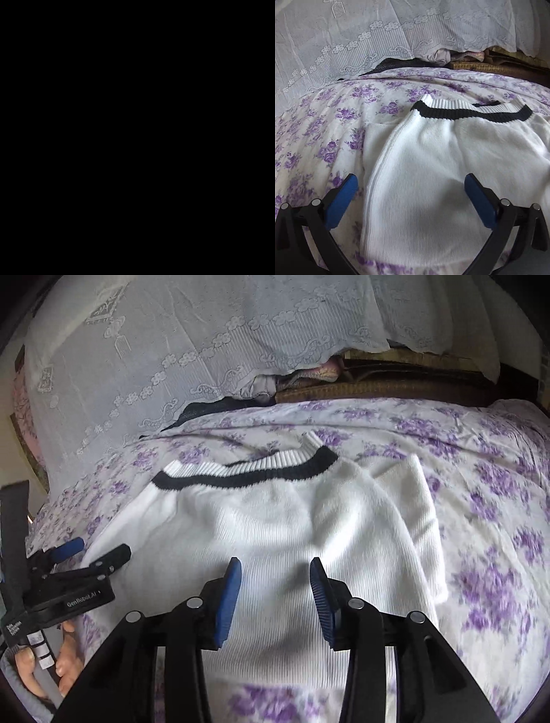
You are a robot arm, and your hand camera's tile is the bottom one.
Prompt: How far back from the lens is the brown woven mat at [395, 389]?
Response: Roughly 39.7 cm from the viewpoint.

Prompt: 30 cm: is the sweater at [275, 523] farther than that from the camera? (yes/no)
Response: no

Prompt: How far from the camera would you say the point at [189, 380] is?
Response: The depth is 48.1 cm.

